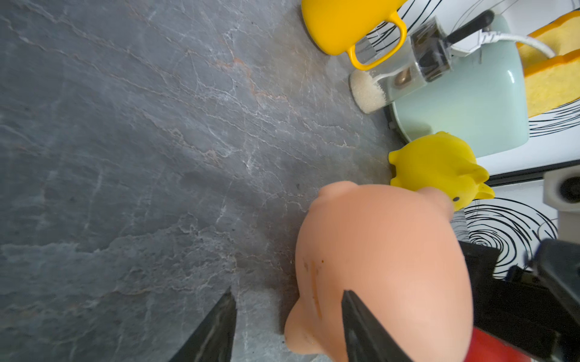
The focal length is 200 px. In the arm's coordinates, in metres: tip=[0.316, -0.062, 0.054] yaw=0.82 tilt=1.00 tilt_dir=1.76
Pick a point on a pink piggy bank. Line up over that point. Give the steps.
Pink piggy bank: at (377, 245)
Where the gripper would land: (235, 283)
Error right in the image ≈ 0.033 m
Error up in the image ≈ 0.022 m
Image right, in the arm's axes = (cos(yaw), sin(yaw)) = (cos(0.82), sin(0.82)) = (0.682, 0.731)
Image up, in the arm's axes = (-sin(yaw), cos(yaw)) = (-0.731, 0.682)
Move = error right × image right + error up × image up = 0.033 × (0.682, 0.731) + 0.022 × (-0.731, 0.682) = (0.006, 0.039) m
Target = tip + move = (0.316, -0.062) + (0.006, 0.039) = (0.322, -0.023) m
Length of the move = √(0.006² + 0.039²) = 0.039 m
Lined up before the move (within 0.02 m)? 0.039 ≥ 0.02, so no
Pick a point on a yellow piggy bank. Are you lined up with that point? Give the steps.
Yellow piggy bank: at (436, 162)
Where the gripper would land: (235, 283)
Error right in the image ≈ 0.255 m
Error up in the image ≈ 0.123 m
Image right, in the arm's axes = (cos(yaw), sin(yaw)) = (cos(0.82), sin(0.82)) = (0.682, 0.731)
Image up, in the arm's axes = (-sin(yaw), cos(yaw)) = (-0.731, 0.682)
Move = error right × image right + error up × image up = 0.255 × (0.682, 0.731) + 0.123 × (-0.731, 0.682) = (0.084, 0.270) m
Target = tip + move = (0.316, -0.062) + (0.084, 0.270) = (0.400, 0.208) m
Length of the move = √(0.084² + 0.270²) = 0.283 m
Lined up (within 0.02 m)? 0.283 ≥ 0.02, so no
